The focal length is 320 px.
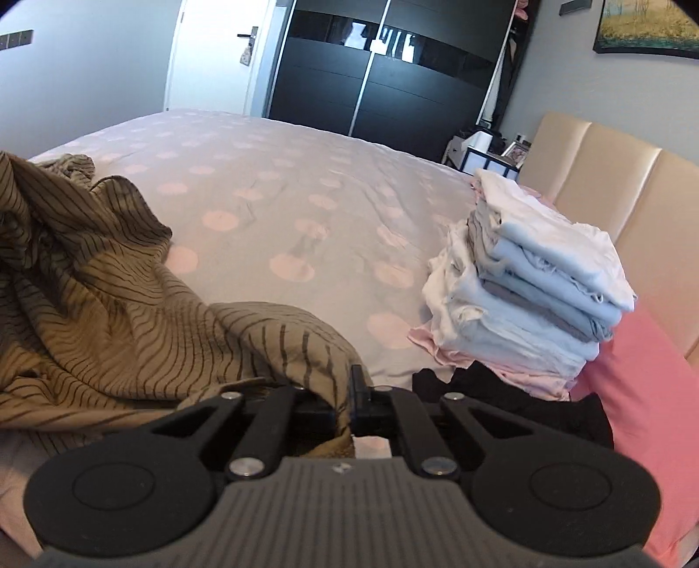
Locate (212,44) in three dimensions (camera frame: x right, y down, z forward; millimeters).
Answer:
(-1055, -2011, 1907)

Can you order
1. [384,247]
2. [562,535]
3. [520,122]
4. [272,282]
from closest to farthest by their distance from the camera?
[562,535] → [272,282] → [384,247] → [520,122]

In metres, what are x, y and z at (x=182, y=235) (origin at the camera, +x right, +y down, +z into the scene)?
(-0.270, -0.100, 0.496)

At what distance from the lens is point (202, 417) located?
3.01 inches

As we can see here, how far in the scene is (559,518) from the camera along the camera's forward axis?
0.118ft

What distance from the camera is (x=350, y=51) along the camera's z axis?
6.361 ft

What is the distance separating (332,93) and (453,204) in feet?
5.674

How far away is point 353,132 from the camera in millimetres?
2301

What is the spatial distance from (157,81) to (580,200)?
2.996m

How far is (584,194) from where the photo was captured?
944 mm

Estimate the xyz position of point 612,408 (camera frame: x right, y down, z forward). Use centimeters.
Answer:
(40.1, 17.0, 34.6)

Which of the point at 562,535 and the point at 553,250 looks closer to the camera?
the point at 562,535

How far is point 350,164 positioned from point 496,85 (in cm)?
180.7

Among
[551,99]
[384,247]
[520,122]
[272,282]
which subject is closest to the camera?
[272,282]

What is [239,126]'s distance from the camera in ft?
3.970

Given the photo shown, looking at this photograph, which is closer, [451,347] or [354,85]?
[451,347]

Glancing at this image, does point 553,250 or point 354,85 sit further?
point 354,85

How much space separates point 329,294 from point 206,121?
1.210 m

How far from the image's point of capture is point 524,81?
174.4 cm

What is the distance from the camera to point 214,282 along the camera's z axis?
428mm

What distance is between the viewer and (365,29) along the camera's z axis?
1827mm

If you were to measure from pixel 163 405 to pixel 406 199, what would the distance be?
841mm

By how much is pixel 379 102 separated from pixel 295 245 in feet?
6.911
